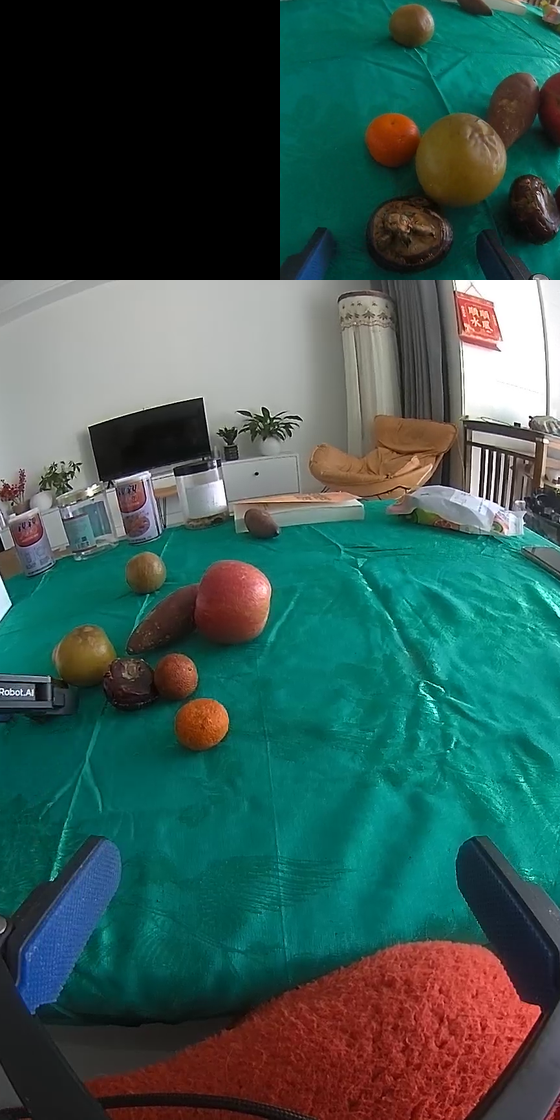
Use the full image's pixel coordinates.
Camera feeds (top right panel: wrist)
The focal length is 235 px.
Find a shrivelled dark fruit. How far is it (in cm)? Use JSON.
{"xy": [409, 240], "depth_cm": 10.1}
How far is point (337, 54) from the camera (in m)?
0.210
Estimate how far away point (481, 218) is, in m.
0.137
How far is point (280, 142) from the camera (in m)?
0.150
